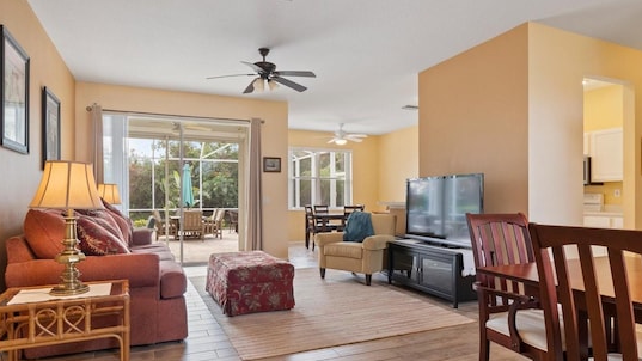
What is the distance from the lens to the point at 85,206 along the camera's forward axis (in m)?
2.29

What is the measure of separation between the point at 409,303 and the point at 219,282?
6.41 feet

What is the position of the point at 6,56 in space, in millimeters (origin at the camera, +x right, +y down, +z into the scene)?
(-2241, -879, 2866)

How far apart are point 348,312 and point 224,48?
3.09 metres

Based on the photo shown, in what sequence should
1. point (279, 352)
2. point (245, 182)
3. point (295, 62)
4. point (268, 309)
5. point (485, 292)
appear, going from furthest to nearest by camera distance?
point (245, 182), point (295, 62), point (268, 309), point (279, 352), point (485, 292)

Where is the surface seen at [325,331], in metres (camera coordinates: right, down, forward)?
(0.04, 1.23, 3.24)

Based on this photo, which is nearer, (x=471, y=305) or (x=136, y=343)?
(x=136, y=343)

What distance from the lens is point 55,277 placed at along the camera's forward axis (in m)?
2.54

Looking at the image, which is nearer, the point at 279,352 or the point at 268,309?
the point at 279,352

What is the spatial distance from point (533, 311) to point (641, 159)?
11.4 ft

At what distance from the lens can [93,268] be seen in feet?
8.72

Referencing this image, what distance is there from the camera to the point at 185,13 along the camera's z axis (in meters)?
3.65

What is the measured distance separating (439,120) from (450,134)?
0.93 ft

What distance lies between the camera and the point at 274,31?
403 cm

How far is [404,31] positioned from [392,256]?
103 inches

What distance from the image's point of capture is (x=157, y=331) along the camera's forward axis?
289 cm

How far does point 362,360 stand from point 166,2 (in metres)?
3.25

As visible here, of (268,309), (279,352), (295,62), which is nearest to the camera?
(279,352)

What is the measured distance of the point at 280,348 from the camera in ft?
9.41

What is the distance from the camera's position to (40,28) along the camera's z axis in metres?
3.81

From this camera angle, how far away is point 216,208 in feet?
24.2

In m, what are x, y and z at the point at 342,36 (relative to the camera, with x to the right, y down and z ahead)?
(0.22, -1.46, 4.16)

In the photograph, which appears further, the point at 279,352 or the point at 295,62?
the point at 295,62
